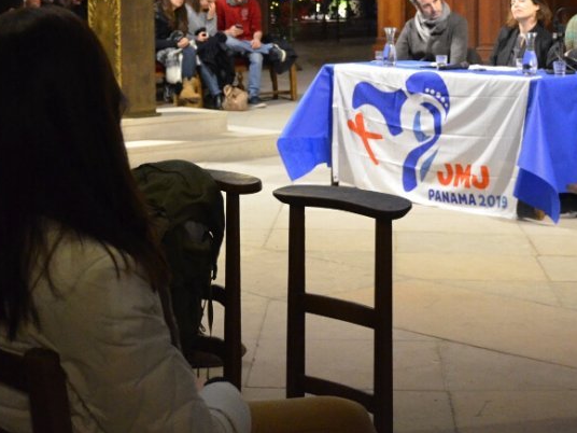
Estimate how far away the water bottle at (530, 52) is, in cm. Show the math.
Opposite edges: (529, 32), (529, 73)
Physical size ~ 22.5 cm
Apparent size = 73 - 32 = 41 px
Focal length ~ 1220 px
Distance = focal length * physical size / apparent size = 1220 * 22.5 / 41 = 669.5 cm
